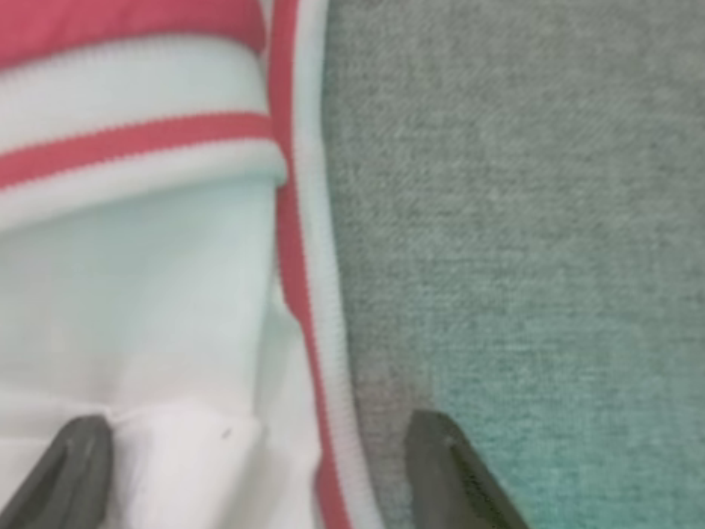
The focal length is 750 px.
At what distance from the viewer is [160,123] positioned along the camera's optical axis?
3.63 inches

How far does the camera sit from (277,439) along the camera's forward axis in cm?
9.5

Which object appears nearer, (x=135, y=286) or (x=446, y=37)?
(x=135, y=286)

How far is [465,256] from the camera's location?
4.23 inches

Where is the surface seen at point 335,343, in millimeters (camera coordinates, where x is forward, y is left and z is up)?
(99, 2, -11)

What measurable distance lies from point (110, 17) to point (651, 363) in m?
0.084

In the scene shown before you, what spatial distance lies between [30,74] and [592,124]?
0.255 ft

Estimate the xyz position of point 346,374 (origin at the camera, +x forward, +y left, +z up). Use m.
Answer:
(0.099, 0.001, -0.015)

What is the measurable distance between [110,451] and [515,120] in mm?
74

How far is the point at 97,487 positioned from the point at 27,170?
4.0cm

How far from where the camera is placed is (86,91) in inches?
3.58

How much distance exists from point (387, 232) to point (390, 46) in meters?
0.029

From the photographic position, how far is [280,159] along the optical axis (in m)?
0.099

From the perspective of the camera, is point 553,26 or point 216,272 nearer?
point 216,272

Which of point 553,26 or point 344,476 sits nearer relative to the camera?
point 344,476

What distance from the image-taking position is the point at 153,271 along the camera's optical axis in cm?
9.4

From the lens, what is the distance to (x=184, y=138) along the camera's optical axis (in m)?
0.093

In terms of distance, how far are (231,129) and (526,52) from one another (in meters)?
0.049

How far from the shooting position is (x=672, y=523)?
100mm

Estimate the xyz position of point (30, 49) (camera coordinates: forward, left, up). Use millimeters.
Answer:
(90, 39, 26)

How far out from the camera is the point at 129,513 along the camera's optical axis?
8.9cm
